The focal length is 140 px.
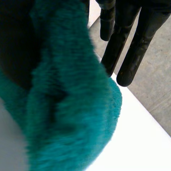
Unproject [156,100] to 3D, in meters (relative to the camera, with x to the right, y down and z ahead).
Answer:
(0.287, 0.060, 0.579)

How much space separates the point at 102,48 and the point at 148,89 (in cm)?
33.0

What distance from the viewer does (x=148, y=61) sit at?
0.621m

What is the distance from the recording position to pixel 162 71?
0.583m

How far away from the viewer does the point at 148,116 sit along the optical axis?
505 mm

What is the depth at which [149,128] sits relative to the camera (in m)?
0.382

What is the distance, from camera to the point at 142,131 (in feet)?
1.040

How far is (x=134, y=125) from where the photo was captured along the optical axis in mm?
300

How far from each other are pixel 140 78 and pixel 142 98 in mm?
88

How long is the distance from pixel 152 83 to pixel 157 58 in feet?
0.358

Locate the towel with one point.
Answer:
(70, 117)

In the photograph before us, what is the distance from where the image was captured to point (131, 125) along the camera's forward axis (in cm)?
28.9

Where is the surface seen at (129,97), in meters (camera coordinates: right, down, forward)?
(0.158, 0.043, 0.511)

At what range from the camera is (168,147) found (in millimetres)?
378
